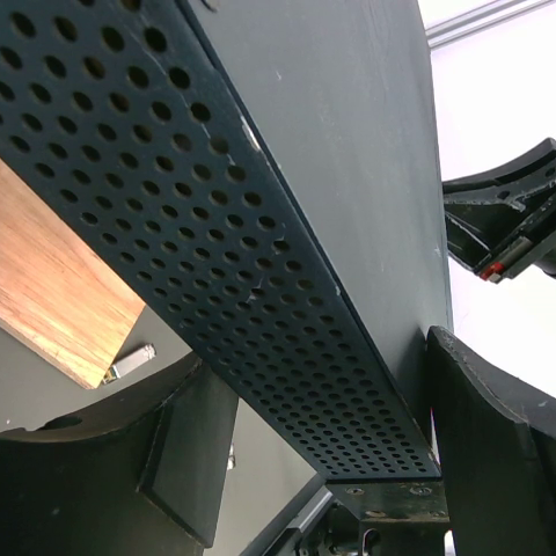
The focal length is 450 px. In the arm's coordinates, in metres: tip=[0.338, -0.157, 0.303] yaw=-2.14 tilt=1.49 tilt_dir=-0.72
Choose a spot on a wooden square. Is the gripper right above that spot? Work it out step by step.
Wooden square: pixel (34, 279)
Where the gripper would land: (331, 336)
Offset right in the image ≈ 0.026 m (as if seen from straight overhead; perspective puts the point's pixel left of the landing spot)
Offset up in the image ≈ 0.110 m
Image right, in the arm's axes = (cos(yaw), sin(yaw)) = (cos(-2.14), sin(-2.14)) = (-0.539, -0.842)
Image up, in the arm's axes = (-sin(yaw), cos(yaw)) = (0.842, -0.539)
Move = offset right × image right + offset up × image up = 0.026 × (-0.539, -0.842) + 0.110 × (0.842, -0.539) = (0.079, -0.081) m
New position = tip + move = (0.338, -0.157) + (0.079, -0.081) = (0.417, -0.238) m
Distance to move = √(0.079² + (-0.081)²) = 0.113 m
Lined up (within 0.02 m)? 0.113 ≥ 0.02, so no
